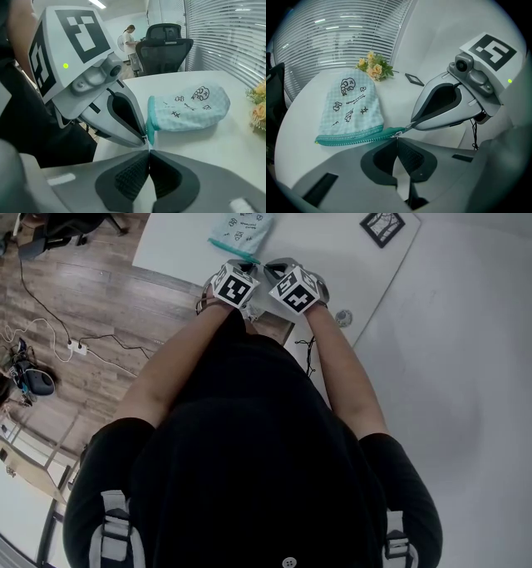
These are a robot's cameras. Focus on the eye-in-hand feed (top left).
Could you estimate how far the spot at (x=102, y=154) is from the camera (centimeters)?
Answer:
Looks like 17.2 centimeters.
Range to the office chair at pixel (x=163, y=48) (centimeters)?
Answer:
The office chair at pixel (x=163, y=48) sits about 59.6 centimeters away.
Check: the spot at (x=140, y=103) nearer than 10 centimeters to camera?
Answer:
no
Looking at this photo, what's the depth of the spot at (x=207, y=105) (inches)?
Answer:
Close to 5.4 inches.
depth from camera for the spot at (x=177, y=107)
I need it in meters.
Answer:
Around 0.158 meters.
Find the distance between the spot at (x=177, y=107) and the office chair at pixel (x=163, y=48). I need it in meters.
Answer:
Approximately 0.669 meters.
